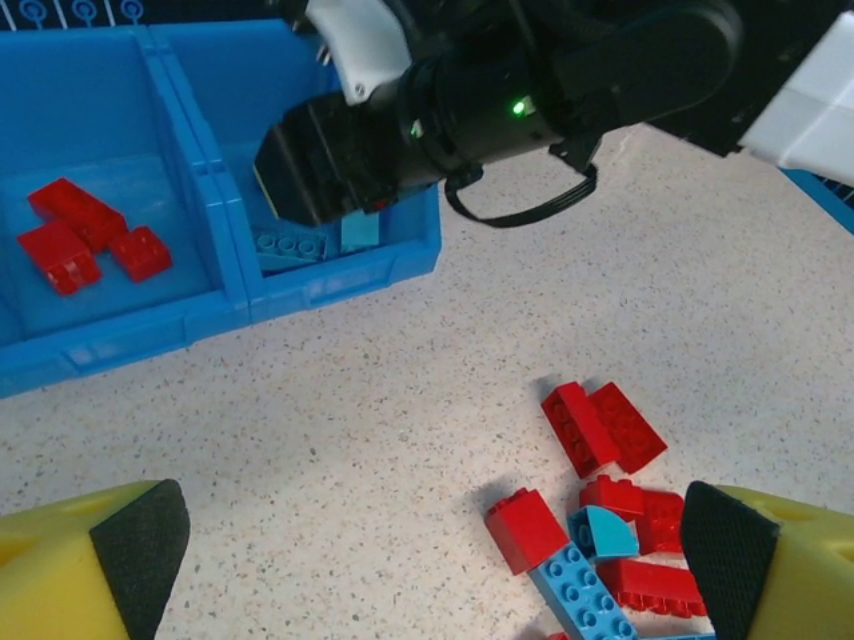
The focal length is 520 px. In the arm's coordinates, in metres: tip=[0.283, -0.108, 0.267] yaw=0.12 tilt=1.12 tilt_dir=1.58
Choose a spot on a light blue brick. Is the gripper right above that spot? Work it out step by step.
Light blue brick: at (603, 536)
Going straight down, the gripper lands at: (334, 639)
Error right in the image ≈ 0.161 m
Error up in the image ≈ 0.059 m
Image right, in the arm's axes = (cos(yaw), sin(yaw)) = (cos(0.12), sin(0.12)) = (0.993, 0.120)
Image up, in the arm's axes = (-sin(yaw), cos(yaw)) = (-0.120, 0.993)
Move = error right · image right + error up · image up = 0.161 · (0.993, 0.120) + 0.059 · (-0.120, 0.993) = (0.153, 0.078) m
New position = tip + move = (0.283, -0.108) + (0.153, 0.078) = (0.436, -0.030) m
Distance to move = √(0.153² + 0.078²) = 0.172 m
Lined up (within 0.02 m)? 0.172 ≥ 0.02, so no
